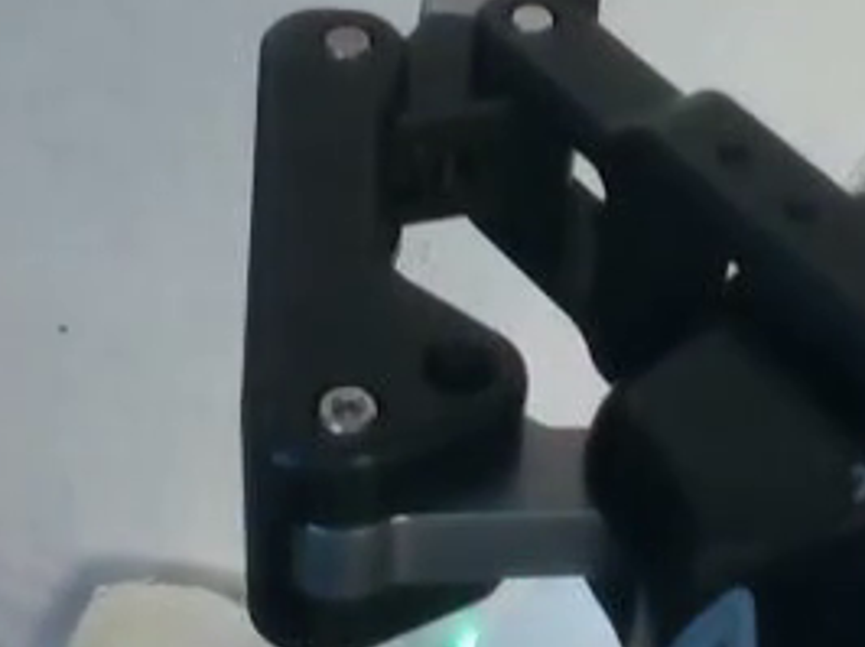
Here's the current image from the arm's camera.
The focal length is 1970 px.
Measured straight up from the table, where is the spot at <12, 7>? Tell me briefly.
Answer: Its height is 0.0 centimeters.
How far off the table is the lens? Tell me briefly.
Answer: The camera is at 45.5 centimeters.
